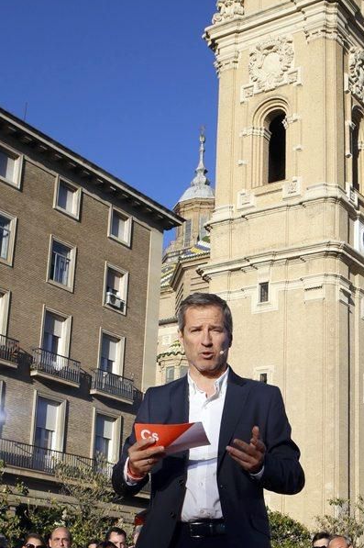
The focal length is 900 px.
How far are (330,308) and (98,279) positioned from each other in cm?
1198

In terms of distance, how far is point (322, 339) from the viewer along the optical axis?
39.5m

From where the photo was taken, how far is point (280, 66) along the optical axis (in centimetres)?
4648

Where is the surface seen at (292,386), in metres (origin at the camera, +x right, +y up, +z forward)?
(4.93, -5.06, 39.87)

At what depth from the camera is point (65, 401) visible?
2995cm

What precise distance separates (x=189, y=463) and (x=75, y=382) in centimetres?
2689

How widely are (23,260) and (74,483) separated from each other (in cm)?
758

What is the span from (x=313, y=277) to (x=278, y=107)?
1040 cm

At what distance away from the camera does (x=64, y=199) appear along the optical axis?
32.4 metres

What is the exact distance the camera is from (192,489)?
146 inches

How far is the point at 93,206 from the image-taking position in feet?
110

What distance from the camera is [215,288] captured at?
44425 millimetres

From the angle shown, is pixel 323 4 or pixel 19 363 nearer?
pixel 19 363

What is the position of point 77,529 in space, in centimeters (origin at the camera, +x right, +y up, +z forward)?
(-301, -731, 2548)

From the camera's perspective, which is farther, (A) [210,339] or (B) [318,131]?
(B) [318,131]

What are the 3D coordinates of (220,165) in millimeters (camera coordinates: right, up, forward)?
(2009, 5547, 46987)

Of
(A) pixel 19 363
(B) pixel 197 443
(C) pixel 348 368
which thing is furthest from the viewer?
(C) pixel 348 368

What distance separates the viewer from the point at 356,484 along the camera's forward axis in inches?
1513

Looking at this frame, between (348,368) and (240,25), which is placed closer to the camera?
(348,368)

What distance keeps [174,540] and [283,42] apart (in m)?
45.3

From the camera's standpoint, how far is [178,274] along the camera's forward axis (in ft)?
204

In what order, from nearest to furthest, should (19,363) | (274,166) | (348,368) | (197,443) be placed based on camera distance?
(197,443) < (19,363) < (348,368) < (274,166)

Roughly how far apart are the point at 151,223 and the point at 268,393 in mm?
32145
